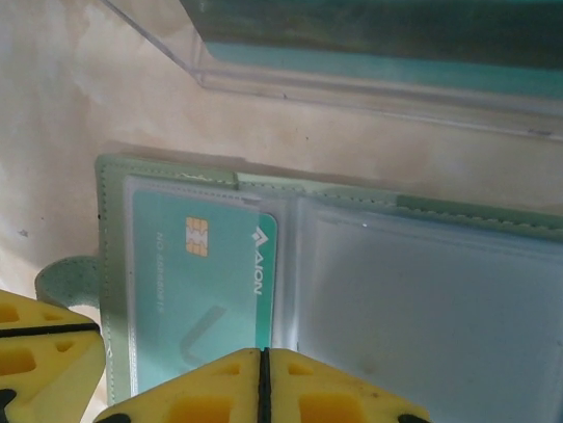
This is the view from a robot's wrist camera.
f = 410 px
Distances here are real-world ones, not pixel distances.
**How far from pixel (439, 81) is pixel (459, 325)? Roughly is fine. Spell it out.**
five centimetres

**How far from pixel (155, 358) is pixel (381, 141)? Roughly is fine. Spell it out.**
ten centimetres

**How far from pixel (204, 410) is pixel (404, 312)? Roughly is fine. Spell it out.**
five centimetres

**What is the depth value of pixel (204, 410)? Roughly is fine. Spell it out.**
seven centimetres

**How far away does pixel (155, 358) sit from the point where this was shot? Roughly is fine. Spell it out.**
fourteen centimetres

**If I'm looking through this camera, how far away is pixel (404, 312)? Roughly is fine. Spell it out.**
ten centimetres

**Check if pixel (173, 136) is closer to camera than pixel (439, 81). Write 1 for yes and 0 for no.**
0

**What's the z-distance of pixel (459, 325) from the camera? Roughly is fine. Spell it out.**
nine centimetres

